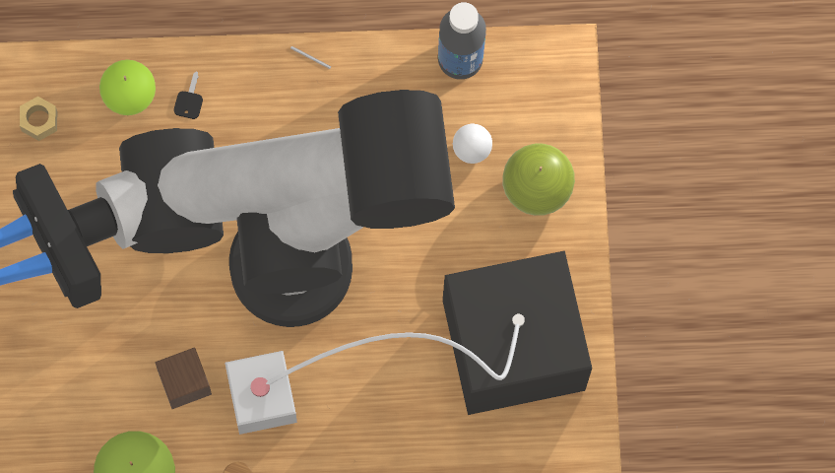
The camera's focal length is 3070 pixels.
Tell me the distance from the viewpoint to the bottle at column 462, row 41. In feet, please. Reply in plain English.
Answer:
It's about 10.6ft away.
camera to the key at column 189, row 101 distance pls
In feet, please. Reply in plain English.
Answer:
Somewhere near 10.9ft.
Report the depth value at the block at column 183, row 377. In feet, please. Reply in plain English.
Answer:
10.5ft from the camera.
For the nut at column 36, row 106 and the surface at column 742, row 324, whose distance to the camera is larger? Reply in plain English.
Answer:
That's the surface at column 742, row 324.
How far away does the surface at column 3, row 245 sit from the point where this was shot (feet)? Reply in plain English.
Answer:
Around 10.5ft.
What's the depth of the surface at column 140, row 161 in this frame (feet)? Reply in plain English.
Answer:
Roughly 10.5ft.
